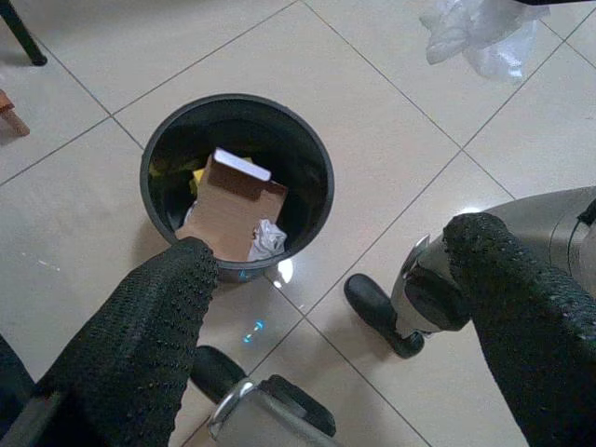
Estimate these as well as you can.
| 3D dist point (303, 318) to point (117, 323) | 65.7 cm |
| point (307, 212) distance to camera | 58.6 cm |
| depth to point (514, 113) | 93.6 cm |
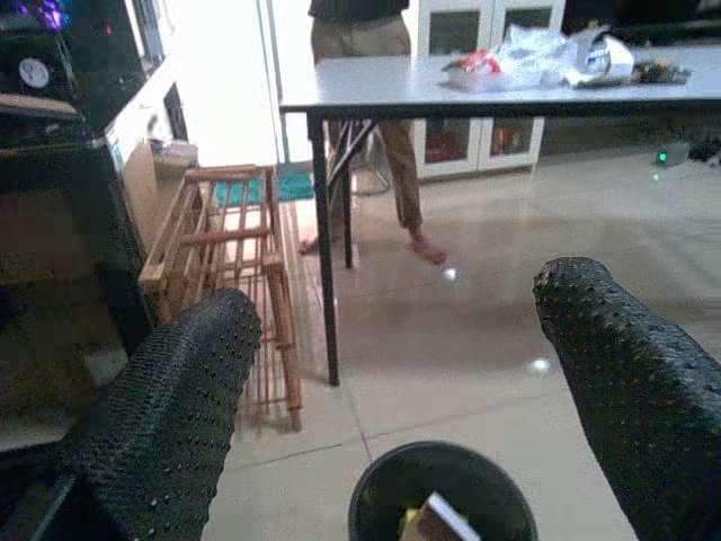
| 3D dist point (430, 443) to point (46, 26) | 123.9 cm |
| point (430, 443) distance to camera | 71.2 cm |
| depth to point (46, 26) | 105.4 cm |
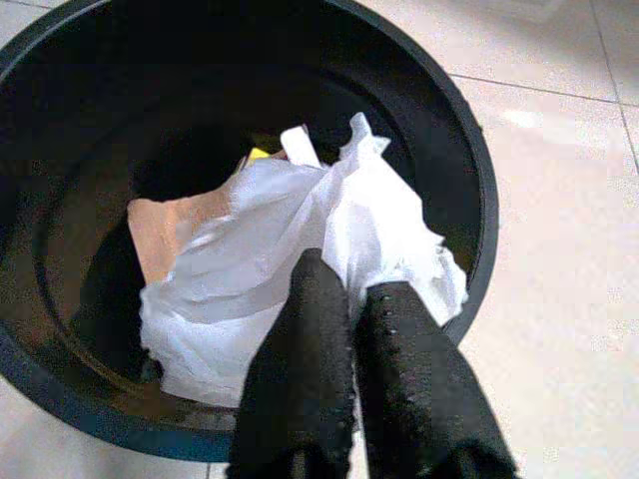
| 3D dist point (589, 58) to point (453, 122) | 58.7 cm |
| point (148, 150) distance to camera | 29.5 cm |
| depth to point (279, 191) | 17.1 cm |
